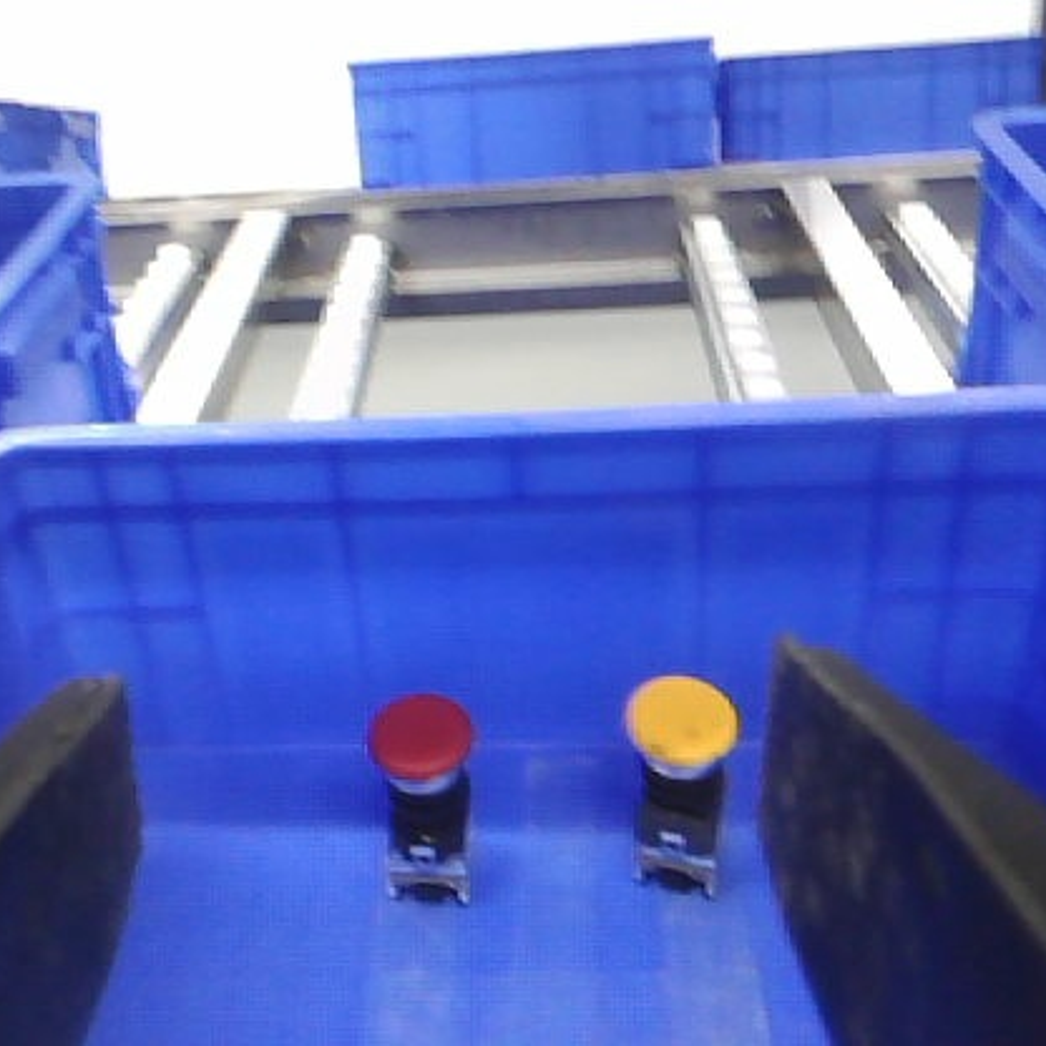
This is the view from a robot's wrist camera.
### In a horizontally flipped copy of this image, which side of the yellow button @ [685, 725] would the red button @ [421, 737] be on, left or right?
right

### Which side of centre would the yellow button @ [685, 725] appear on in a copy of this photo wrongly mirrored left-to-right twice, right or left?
right

